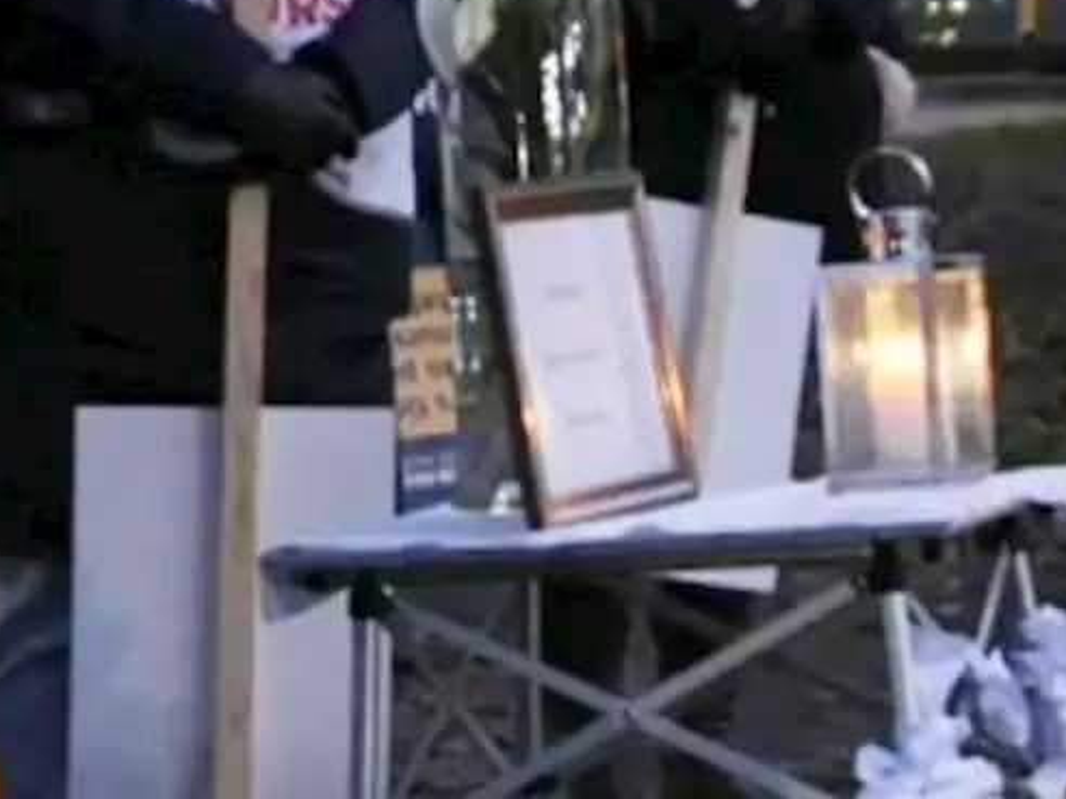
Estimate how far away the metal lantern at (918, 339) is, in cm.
530.9
